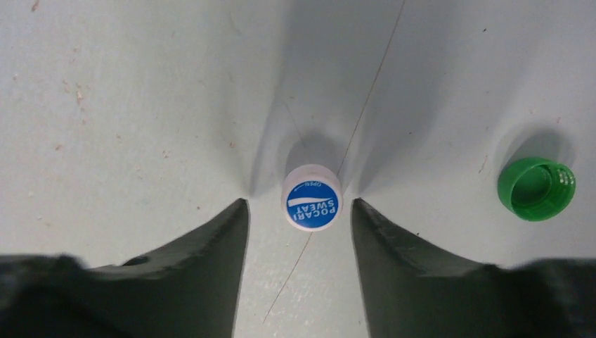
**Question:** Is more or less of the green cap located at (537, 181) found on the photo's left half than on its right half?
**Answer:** less

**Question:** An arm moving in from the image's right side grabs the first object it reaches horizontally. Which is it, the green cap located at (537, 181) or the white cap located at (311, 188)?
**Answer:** the green cap

